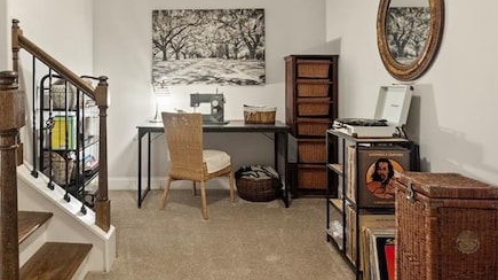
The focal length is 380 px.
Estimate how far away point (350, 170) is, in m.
2.400
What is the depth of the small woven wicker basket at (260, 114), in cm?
394.0
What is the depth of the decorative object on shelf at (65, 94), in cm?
283.4
